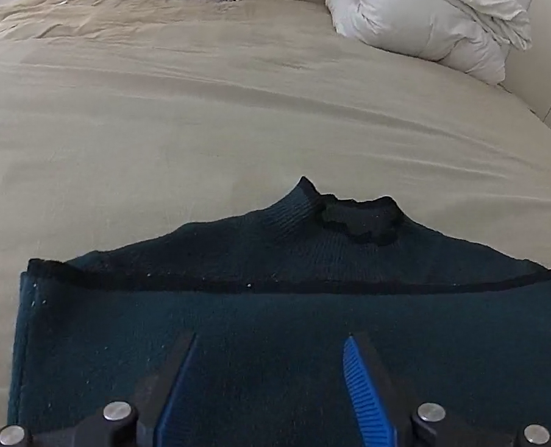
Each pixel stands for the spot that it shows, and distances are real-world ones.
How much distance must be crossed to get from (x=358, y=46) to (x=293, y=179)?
29.63 inches

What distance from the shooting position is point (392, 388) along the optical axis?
0.086 metres

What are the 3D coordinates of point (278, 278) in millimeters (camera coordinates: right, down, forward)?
(2, 34, 230)

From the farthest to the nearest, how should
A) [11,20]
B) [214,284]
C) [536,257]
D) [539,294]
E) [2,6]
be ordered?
[2,6], [11,20], [536,257], [539,294], [214,284]

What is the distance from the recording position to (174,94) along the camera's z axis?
0.418m

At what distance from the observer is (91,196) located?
25.5 centimetres

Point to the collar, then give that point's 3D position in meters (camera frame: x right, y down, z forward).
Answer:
[359,220], at (0.066, -0.002, 0.286)

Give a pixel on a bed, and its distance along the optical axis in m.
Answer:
(149,114), 0.367 m

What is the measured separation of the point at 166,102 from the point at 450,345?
371 mm

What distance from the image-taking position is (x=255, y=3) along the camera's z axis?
1104mm

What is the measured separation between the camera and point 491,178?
46.5 cm

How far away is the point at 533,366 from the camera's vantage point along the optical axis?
0.219 meters

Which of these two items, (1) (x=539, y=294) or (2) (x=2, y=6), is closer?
(1) (x=539, y=294)

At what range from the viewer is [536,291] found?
0.945 ft

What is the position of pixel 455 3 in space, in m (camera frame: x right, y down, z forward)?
(0.533, -0.657, 0.870)

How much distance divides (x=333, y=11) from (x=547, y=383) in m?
1.263

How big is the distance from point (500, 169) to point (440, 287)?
35.6 centimetres

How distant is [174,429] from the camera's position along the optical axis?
76mm

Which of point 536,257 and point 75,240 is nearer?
point 75,240
